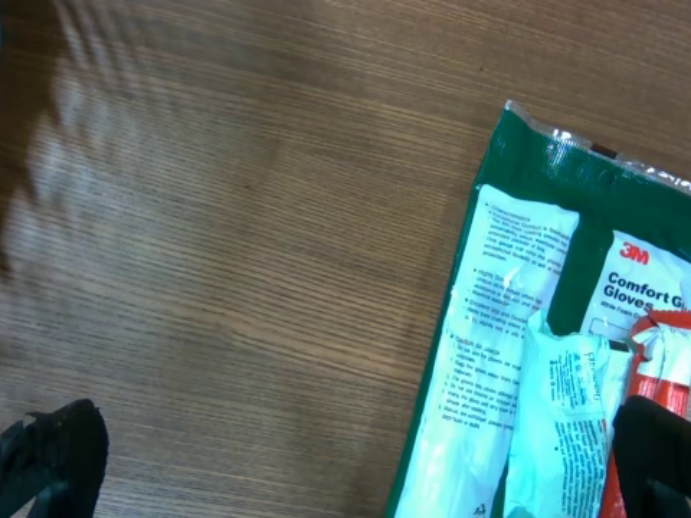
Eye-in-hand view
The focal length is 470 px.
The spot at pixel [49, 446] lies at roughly 75mm from the camera.
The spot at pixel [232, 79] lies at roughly 242mm from the camera.
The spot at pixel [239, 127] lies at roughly 238mm from the camera.
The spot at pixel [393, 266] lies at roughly 235mm from the camera.
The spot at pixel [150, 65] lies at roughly 239mm from the camera.
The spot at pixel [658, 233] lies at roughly 237mm from the camera.
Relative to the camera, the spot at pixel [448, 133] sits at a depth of 249mm.
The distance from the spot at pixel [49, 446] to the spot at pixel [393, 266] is 176mm.
